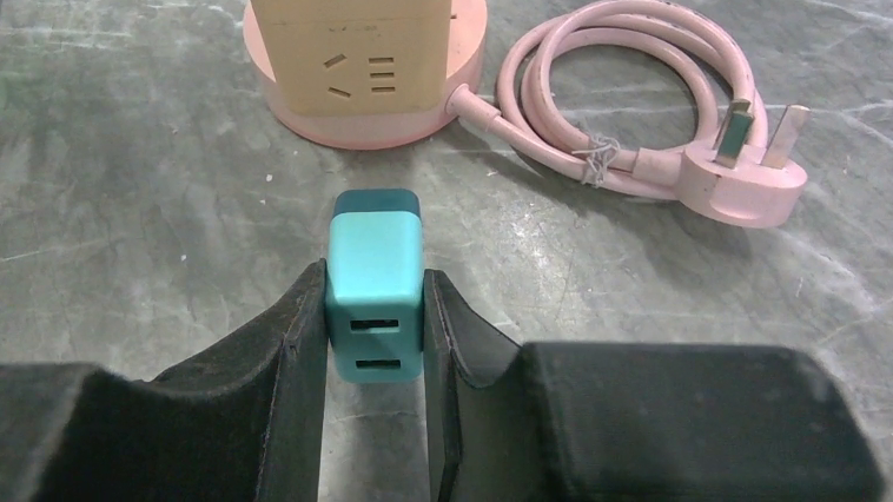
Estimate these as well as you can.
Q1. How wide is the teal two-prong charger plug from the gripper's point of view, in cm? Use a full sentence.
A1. Side to side, the width of the teal two-prong charger plug is about 2.4 cm.

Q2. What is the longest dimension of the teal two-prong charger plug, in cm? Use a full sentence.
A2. Tip to tip, the teal two-prong charger plug measures about 5.5 cm.

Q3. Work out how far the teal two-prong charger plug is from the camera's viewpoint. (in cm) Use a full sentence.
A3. The depth of the teal two-prong charger plug is 13.7 cm.

